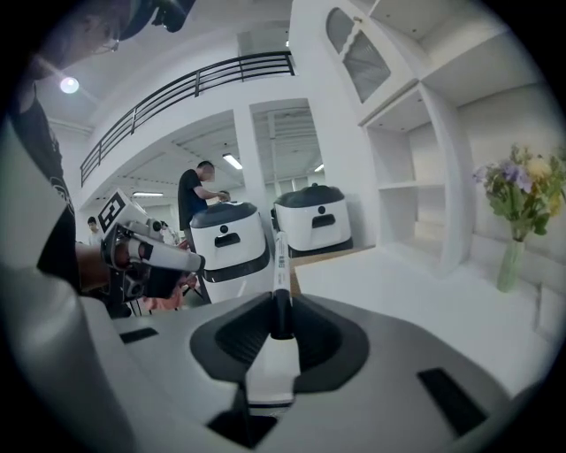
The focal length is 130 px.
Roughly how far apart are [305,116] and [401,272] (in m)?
2.826

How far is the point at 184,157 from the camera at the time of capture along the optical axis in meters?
2.341

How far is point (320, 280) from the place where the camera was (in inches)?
14.99

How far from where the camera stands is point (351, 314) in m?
0.068

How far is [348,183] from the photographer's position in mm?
1052

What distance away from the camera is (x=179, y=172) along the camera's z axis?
299.6cm

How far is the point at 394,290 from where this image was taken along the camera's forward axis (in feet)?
0.850

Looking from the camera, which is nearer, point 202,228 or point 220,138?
point 202,228

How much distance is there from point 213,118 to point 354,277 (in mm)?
2227

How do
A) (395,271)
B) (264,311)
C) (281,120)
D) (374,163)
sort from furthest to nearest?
(281,120), (374,163), (395,271), (264,311)

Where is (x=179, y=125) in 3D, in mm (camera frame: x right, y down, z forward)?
(-1435, -1399, 1265)

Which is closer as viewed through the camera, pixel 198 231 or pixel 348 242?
pixel 198 231

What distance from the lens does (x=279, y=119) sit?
2058 millimetres

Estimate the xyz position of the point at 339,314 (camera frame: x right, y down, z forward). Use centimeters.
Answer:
(3.3, 5.3, 6.9)

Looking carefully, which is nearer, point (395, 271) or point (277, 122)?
point (395, 271)

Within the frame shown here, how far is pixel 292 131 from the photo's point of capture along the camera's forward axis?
8.318 feet

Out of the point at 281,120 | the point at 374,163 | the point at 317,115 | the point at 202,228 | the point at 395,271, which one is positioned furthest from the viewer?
the point at 281,120

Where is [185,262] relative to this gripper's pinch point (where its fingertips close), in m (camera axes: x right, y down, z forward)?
(-0.117, -0.009, 0.035)

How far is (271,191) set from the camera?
489.0 centimetres

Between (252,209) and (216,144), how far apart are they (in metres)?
2.532

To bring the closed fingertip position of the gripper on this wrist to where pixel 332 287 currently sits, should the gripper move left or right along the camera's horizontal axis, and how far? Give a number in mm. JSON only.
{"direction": "right", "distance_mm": 142}

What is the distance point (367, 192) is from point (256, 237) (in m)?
0.841

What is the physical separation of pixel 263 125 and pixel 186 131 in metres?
1.356

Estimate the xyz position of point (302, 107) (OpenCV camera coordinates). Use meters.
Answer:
(0.270, -1.732, 1.528)

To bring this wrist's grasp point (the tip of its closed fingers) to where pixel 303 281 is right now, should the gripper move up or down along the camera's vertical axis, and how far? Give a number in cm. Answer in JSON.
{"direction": "down", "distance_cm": 11.5}

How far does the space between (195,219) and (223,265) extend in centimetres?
36.8

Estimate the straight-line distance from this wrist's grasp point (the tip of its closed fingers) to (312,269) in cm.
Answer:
38.0
